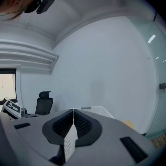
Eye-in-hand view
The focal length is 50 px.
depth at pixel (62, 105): 115.5 centimeters
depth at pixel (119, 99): 63.7 centimeters
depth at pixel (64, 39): 117.6 centimeters
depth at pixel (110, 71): 68.6 centimeters
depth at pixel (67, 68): 103.5 centimeters
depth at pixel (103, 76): 73.8 centimeters
